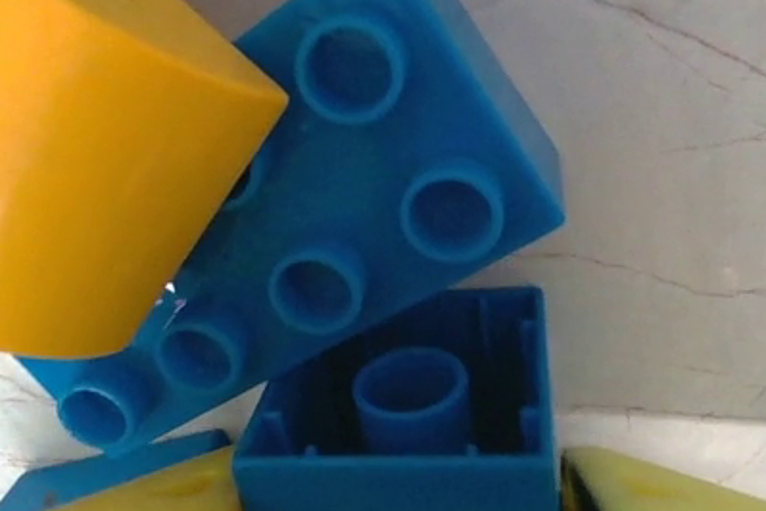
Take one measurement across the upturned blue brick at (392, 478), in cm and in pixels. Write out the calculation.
True span ≈ 3.2 cm
Edge pixels: (237, 484), (559, 472)
Span in the image = √((559 - 237)² + (484 - 472)²) = 322 px
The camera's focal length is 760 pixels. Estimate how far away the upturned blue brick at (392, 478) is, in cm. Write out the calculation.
Depth = focal length × true span / span in the image = 760 × 3.2 / 322 = 7.6 cm
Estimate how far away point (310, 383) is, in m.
0.091
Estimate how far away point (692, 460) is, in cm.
10.5
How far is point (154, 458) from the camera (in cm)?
11.5
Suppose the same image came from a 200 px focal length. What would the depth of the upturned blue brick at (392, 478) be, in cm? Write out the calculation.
Depth = focal length × true span / span in the image = 200 × 3.2 / 322 = 2.0 cm
